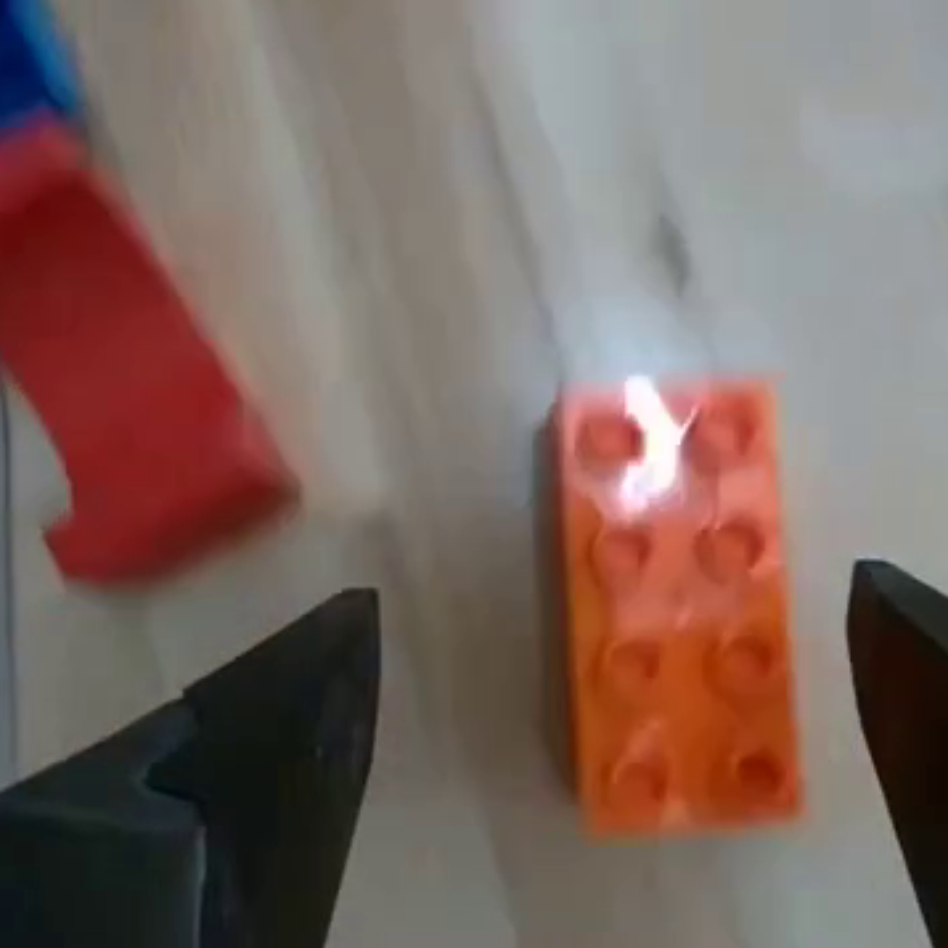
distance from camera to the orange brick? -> 4.7 inches
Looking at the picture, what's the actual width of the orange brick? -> 1.2 inches
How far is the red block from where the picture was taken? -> 5.0 inches
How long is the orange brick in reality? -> 2.4 inches
